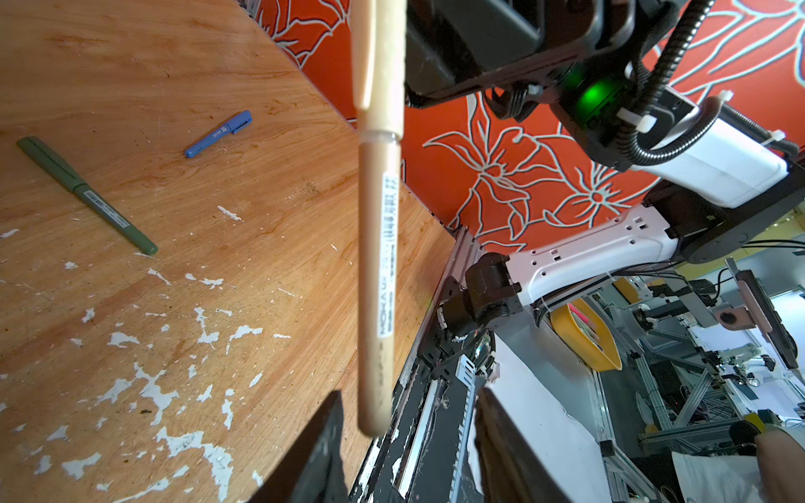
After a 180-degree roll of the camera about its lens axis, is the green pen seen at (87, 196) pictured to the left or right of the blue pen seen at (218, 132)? right
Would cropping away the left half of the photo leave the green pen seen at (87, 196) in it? no
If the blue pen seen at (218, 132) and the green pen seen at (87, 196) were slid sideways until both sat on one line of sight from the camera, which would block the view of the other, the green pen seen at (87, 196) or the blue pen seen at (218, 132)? the green pen
